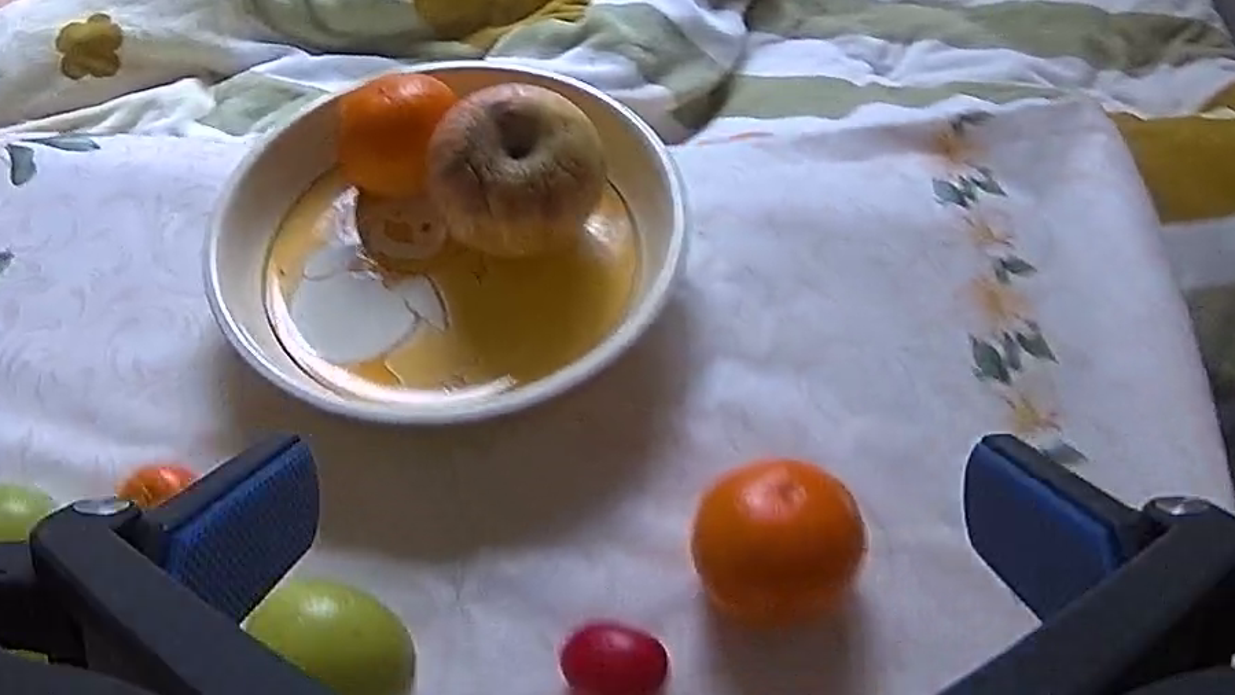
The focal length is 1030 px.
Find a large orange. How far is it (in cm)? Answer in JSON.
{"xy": [775, 537], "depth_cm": 30.3}
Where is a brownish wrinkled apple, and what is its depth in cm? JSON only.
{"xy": [517, 160], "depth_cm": 39.2}
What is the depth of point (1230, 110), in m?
0.70
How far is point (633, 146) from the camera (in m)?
0.44
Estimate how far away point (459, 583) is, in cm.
33.0
